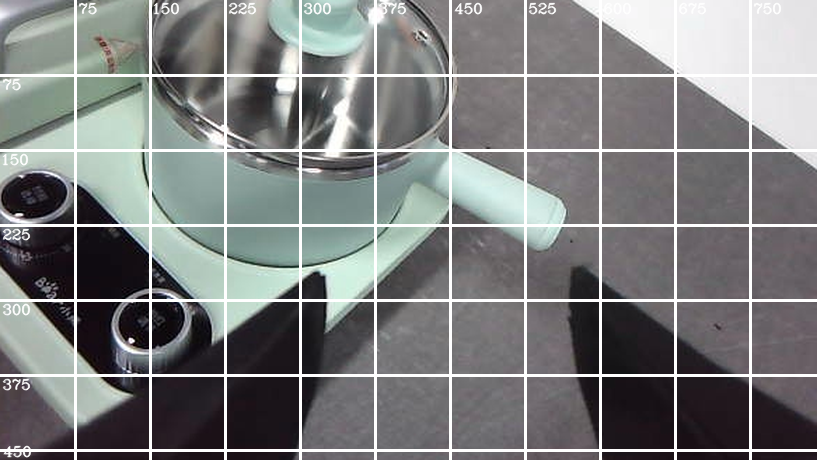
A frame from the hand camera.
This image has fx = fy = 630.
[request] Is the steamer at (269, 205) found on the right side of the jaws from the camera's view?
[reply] No.
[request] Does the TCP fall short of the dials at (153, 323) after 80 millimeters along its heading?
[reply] Yes.
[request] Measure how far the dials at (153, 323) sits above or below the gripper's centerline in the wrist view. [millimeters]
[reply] Down: 105 millimeters.
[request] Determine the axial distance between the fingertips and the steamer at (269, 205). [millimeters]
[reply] 164 millimeters.
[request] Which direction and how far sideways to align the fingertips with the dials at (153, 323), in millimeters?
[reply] Left: 130 millimeters.
